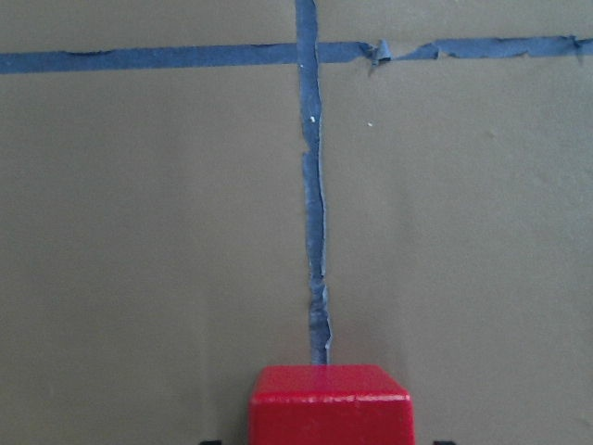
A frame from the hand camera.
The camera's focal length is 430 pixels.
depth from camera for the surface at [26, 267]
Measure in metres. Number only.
0.184
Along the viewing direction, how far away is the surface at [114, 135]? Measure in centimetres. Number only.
19.3
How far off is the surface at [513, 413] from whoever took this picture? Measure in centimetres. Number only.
17.9
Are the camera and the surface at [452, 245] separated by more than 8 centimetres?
yes
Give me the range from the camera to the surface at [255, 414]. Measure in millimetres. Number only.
132
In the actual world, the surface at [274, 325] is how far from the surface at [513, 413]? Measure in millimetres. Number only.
106
